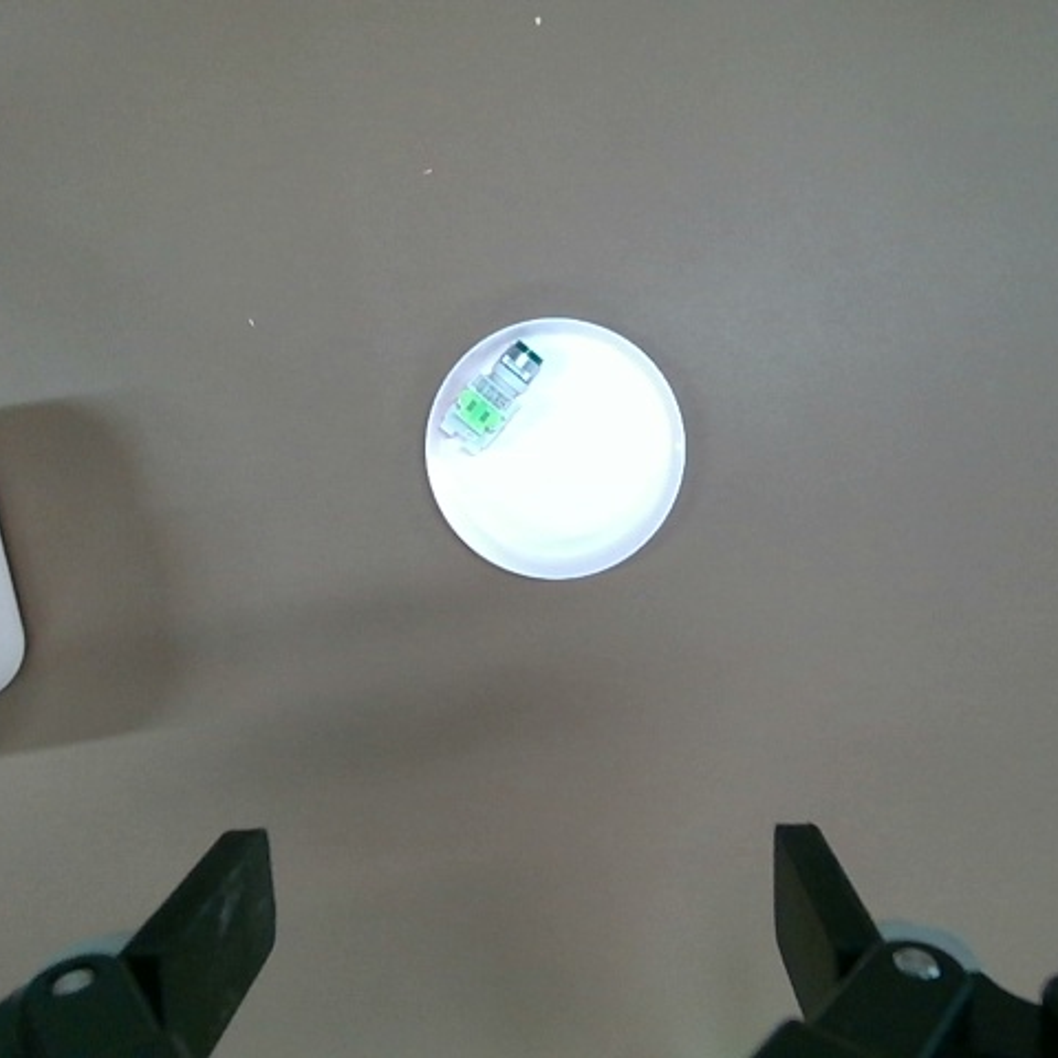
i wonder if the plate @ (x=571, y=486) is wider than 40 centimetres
No.
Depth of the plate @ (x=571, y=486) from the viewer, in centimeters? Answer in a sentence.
Measured from the camera, the plate @ (x=571, y=486) is 62.2 centimetres away.
